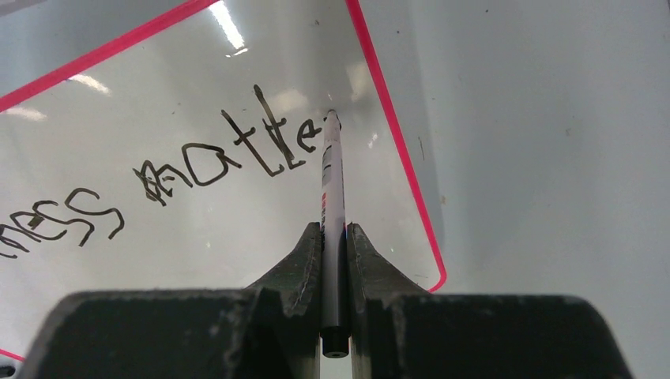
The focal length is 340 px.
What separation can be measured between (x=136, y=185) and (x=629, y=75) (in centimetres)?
43.0

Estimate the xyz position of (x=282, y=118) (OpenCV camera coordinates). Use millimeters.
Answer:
(-32, -42, 195)

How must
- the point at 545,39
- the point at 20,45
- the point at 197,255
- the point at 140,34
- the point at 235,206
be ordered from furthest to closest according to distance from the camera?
the point at 20,45 → the point at 545,39 → the point at 197,255 → the point at 235,206 → the point at 140,34

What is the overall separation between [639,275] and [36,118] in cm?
47.1

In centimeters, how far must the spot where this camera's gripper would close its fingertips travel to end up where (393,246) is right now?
13.9

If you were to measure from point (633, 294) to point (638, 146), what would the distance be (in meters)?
0.14

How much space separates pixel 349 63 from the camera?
179 mm

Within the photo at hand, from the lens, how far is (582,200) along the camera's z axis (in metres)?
0.32

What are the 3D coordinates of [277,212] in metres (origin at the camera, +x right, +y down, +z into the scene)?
(-0.042, 0.015, 0.240)

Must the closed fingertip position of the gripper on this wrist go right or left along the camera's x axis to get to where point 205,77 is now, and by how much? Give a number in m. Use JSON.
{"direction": "left", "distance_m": 0.069}

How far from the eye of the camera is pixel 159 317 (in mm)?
33

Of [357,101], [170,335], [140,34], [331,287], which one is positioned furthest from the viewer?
[357,101]

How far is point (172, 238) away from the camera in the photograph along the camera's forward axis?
0.807 feet

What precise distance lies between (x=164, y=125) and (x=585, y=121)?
362mm

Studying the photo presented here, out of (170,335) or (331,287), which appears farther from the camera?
(331,287)

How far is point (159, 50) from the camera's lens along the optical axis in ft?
0.54

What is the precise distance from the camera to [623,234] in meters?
0.31

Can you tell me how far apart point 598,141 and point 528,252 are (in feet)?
0.41

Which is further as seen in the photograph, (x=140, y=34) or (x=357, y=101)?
(x=357, y=101)

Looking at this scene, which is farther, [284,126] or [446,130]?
[446,130]

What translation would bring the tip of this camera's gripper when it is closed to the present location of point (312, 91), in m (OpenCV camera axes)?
(-0.013, -0.072, 0.037)

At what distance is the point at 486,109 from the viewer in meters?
0.35

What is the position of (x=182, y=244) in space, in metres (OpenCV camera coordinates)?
(-0.115, 0.040, 0.251)

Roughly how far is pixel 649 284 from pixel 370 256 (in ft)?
1.14

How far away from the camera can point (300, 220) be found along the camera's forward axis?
0.810 ft

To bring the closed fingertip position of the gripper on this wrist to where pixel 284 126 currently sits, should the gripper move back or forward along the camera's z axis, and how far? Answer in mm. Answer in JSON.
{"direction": "forward", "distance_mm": 49}

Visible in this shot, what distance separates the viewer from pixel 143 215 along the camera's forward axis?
229 millimetres
